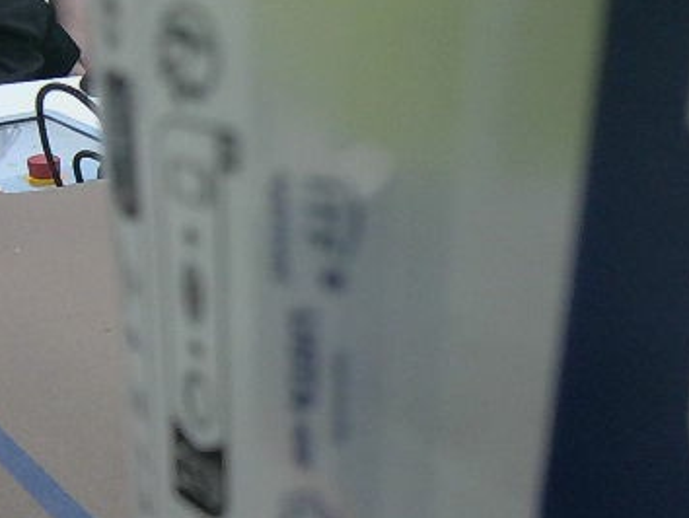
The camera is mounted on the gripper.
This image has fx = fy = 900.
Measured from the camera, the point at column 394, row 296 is 68 mm away.
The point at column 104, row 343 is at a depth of 418 mm.
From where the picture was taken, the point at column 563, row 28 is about 61 mm away.
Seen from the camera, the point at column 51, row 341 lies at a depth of 417 mm.
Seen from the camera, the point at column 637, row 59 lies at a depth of 61 mm.
